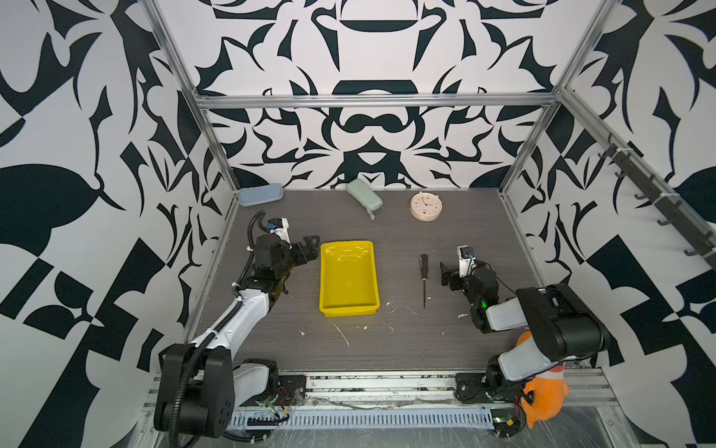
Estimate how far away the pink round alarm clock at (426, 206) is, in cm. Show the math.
Real size ~ 13.6 cm
Edges: (409, 206), (442, 206)
Size in the image = 442 - 409 = 33 px
Focal length ~ 280 px
Distance = focal length * real size / size in the image = 280 * 13.6 / 33 = 115.4 cm
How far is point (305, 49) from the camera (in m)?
0.847
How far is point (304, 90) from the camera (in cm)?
94.2
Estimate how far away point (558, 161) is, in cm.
96.1
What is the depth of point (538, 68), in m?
0.888
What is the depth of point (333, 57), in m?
0.862
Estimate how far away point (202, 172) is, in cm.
104.0
